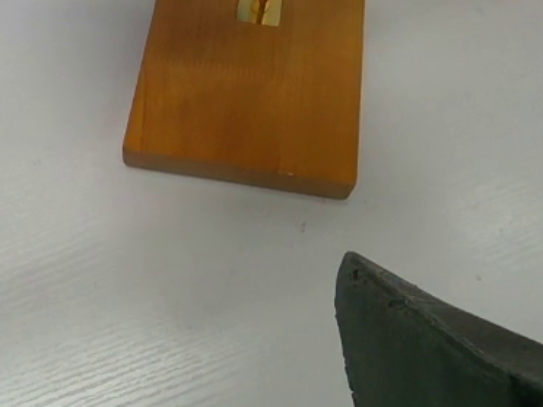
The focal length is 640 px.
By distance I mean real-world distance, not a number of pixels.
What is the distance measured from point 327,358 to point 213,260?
7.2 centimetres

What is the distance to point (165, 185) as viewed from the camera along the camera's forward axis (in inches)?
13.18

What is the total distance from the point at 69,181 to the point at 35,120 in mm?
44

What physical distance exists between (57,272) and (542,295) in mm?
244

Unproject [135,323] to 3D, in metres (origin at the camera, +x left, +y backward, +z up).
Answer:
(0.067, -0.303, -0.058)

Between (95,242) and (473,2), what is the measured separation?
0.920ft

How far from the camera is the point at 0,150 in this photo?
327 mm

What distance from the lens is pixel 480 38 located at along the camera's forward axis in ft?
1.341

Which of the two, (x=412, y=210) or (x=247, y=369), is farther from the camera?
(x=412, y=210)

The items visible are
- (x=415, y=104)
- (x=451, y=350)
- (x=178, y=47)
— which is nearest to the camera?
(x=451, y=350)

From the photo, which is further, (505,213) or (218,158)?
(505,213)

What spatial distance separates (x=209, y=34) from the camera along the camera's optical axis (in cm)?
35.5

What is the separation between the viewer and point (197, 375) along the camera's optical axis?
0.298m

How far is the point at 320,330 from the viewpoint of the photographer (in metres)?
0.318

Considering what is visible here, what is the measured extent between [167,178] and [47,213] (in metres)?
0.066

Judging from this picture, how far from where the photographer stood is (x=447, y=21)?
0.411 m

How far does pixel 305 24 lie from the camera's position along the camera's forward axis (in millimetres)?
368

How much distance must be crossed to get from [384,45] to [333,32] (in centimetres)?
4.2

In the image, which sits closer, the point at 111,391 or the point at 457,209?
the point at 111,391

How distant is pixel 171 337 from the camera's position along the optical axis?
0.303m

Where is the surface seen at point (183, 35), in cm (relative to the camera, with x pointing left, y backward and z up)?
(5.0, -35.2, 9.5)

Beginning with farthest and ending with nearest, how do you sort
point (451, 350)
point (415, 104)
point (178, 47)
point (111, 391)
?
1. point (415, 104)
2. point (178, 47)
3. point (111, 391)
4. point (451, 350)

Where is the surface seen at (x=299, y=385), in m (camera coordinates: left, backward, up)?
(-0.012, -0.305, -0.086)
